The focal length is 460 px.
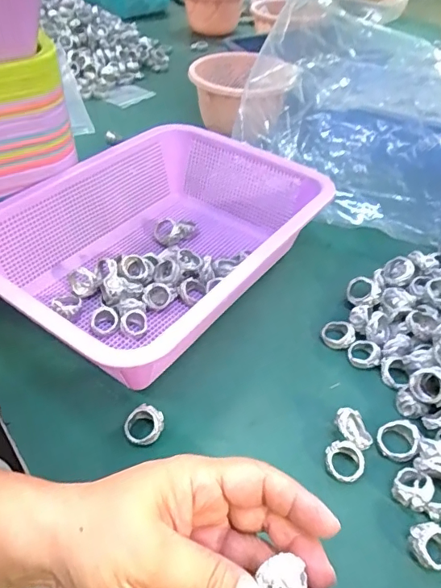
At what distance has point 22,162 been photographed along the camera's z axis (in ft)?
1.38

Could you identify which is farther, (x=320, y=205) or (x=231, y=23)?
(x=231, y=23)

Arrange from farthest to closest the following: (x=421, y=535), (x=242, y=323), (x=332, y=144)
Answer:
(x=332, y=144), (x=242, y=323), (x=421, y=535)

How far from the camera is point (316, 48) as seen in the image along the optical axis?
0.69 meters

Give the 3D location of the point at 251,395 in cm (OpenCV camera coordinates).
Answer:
(2.5, 8.1, 37.4)

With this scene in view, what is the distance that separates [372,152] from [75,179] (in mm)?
362

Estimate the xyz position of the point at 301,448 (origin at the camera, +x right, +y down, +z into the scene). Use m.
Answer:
(0.059, 0.113, 0.346)

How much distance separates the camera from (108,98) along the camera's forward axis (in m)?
0.78

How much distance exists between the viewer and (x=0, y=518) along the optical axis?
0.21m

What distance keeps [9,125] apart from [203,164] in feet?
0.71

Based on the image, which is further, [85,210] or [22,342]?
[85,210]

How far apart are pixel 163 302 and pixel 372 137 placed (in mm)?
354

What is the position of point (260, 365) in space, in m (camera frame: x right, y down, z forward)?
(0.034, 0.060, 0.393)

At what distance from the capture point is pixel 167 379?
37.4 centimetres

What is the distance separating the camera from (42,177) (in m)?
0.44

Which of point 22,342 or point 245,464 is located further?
point 22,342

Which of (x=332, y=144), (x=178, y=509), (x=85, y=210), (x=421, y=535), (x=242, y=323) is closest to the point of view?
(x=178, y=509)

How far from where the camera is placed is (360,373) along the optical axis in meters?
0.39

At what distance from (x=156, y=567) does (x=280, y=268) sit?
335 millimetres

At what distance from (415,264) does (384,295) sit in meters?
0.04

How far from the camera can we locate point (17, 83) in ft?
1.22

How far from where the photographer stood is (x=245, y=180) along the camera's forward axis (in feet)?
1.70

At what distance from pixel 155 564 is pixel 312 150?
50.9cm
